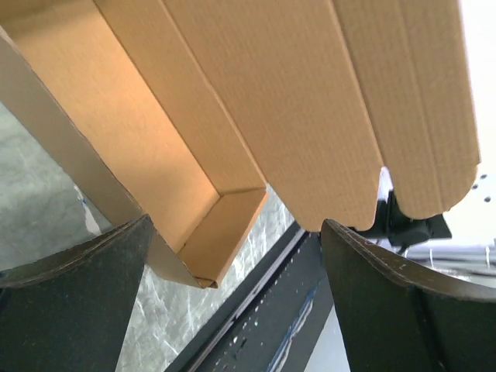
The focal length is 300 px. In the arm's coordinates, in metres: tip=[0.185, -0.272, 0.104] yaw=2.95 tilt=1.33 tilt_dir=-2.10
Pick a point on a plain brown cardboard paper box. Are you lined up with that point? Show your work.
Plain brown cardboard paper box: pixel (336, 89)
Spot straight below the gripper: (131, 235)
Offset right in the picture ≈ 0.025 m
Offset up in the picture ≈ 0.070 m
Picture right, in the arm's axes = (cos(yaw), sin(yaw)) = (cos(2.95), sin(2.95)) = (-0.982, 0.190)
Picture up, in the arm's axes = (-sin(yaw), cos(yaw)) = (-0.190, -0.982)
Move = offset right · picture right + offset up · picture up = 0.025 · (-0.982, 0.190) + 0.070 · (-0.190, -0.982) = (-0.038, -0.064) m
Goal = tip + move = (0.185, -0.272) + (-0.038, -0.064) = (0.147, -0.336) m
Distance to move = √((-0.038)² + (-0.064)²) = 0.074 m
Lined up (within 0.02 m)? 0.074 ≥ 0.02, so no
